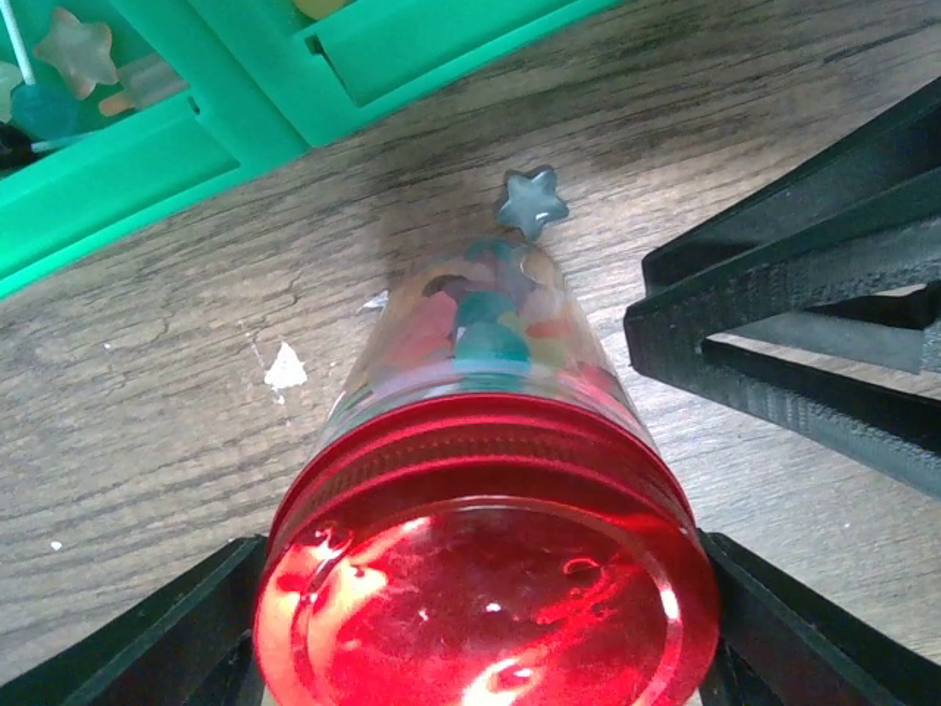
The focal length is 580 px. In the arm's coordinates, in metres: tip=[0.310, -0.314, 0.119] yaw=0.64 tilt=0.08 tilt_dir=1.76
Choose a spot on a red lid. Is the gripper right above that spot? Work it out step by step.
Red lid: at (485, 603)
Spot straight below the gripper: (480, 568)
Offset right in the image ~ 0.000 m
Offset up in the image ~ 0.009 m (as if seen from straight overhead; perspective puts the point's pixel below the landing spot)
Image right, in the arm's axes = (cos(yaw), sin(yaw)) = (cos(0.64), sin(0.64)) = (0.802, 0.597)
Image up, in the arm's axes = (-sin(yaw), cos(yaw)) = (-0.597, 0.802)
Move = offset right * image right + offset up * image up = 0.000 * (0.802, 0.597) + 0.009 * (-0.597, 0.802) = (-0.005, 0.007) m
New position = tip + move = (0.310, -0.314) + (-0.005, 0.007) = (0.305, -0.307) m
Length of the move = sqrt((-0.005)**2 + 0.007**2) = 0.009 m
Lined up (within 0.02 m)? 0.009 < 0.02, so yes
